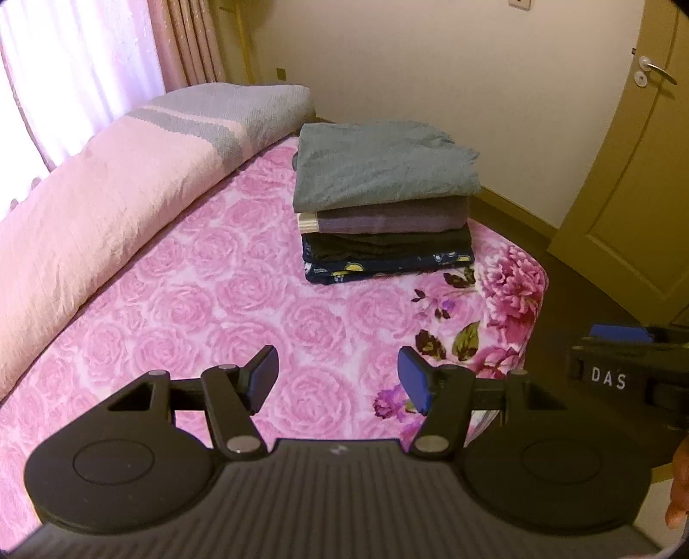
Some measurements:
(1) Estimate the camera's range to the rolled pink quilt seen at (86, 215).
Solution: 0.613 meters
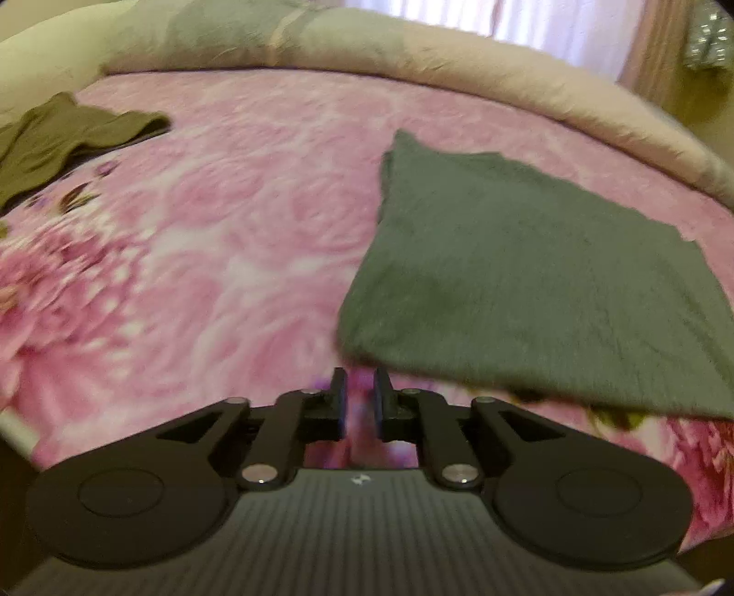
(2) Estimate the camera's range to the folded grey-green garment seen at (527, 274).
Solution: 0.227 meters
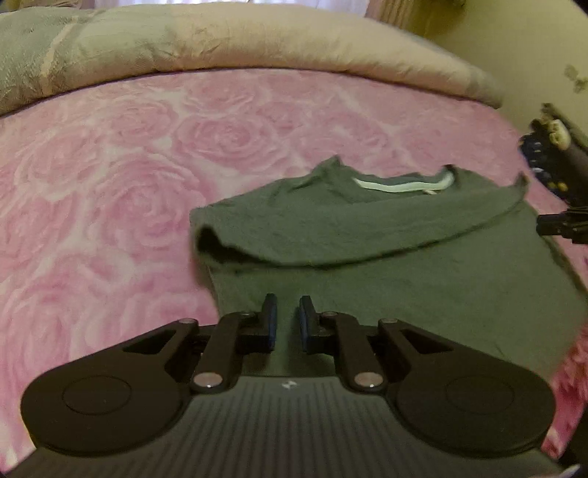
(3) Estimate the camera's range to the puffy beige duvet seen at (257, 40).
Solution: 0.411 meters
